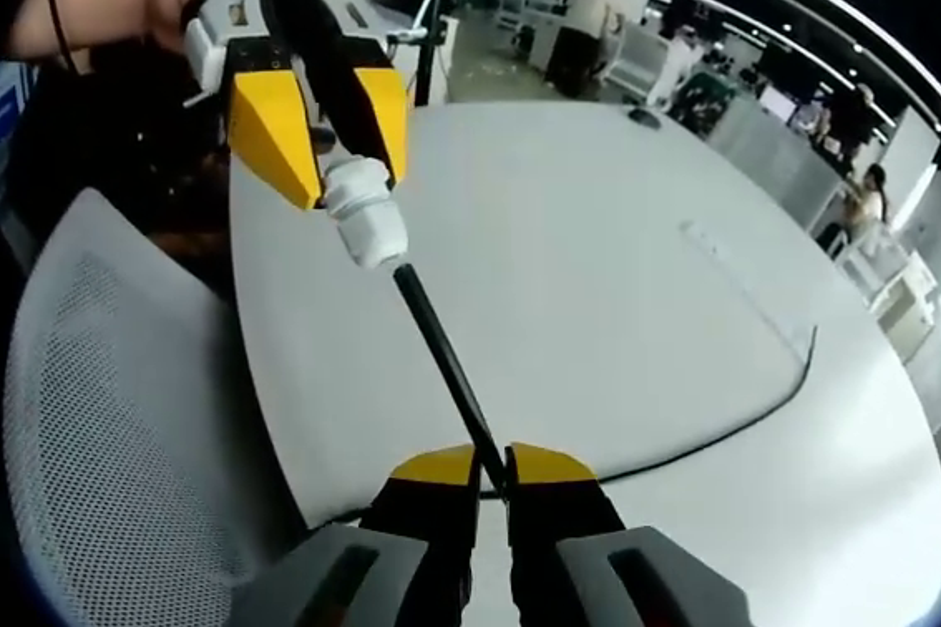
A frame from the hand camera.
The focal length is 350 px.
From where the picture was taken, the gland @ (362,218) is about 9.3cm away.
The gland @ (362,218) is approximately 1.8cm in width.
